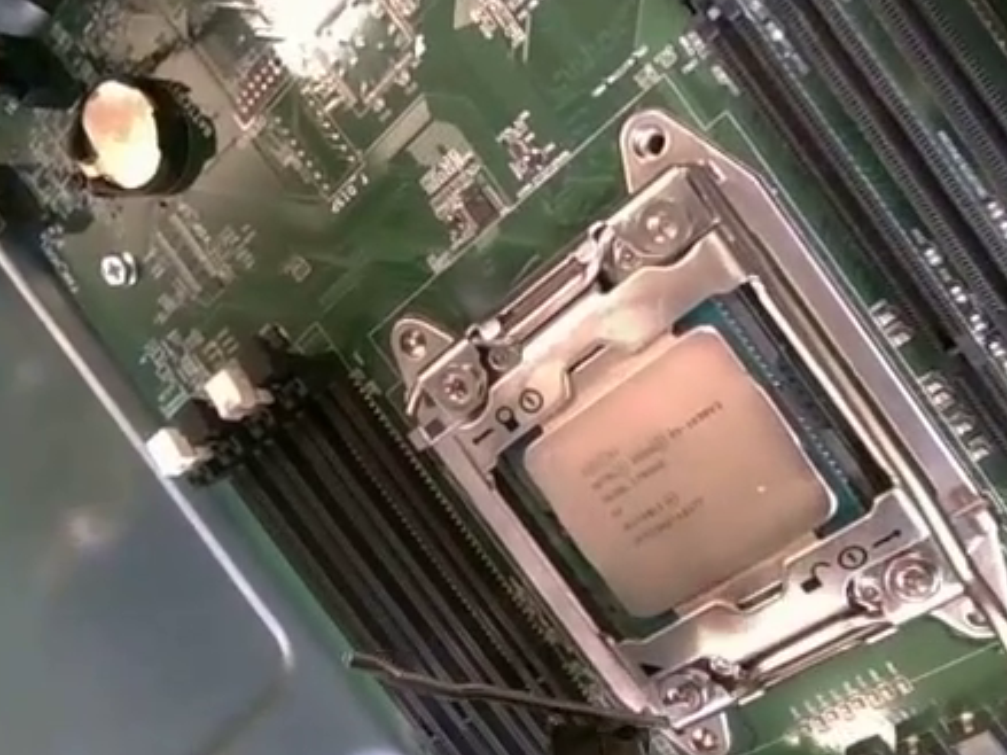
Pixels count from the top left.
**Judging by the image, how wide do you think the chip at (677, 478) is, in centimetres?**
4.2 cm or so.

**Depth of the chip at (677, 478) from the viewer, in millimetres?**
152 mm, roughly.

